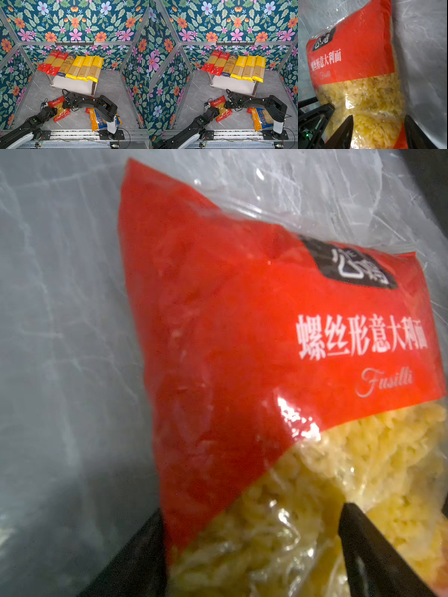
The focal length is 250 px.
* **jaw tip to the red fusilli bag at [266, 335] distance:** 6.5 cm.
